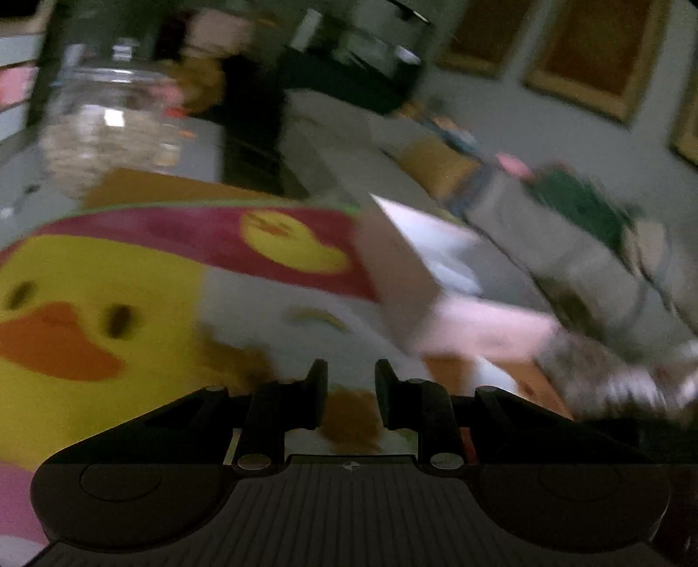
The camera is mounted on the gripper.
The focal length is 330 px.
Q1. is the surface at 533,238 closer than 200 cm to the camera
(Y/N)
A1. Y

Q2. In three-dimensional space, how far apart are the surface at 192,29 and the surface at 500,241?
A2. 240.3 cm

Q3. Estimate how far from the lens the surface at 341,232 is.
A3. 43.2 cm

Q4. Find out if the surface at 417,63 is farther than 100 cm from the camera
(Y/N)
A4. Y

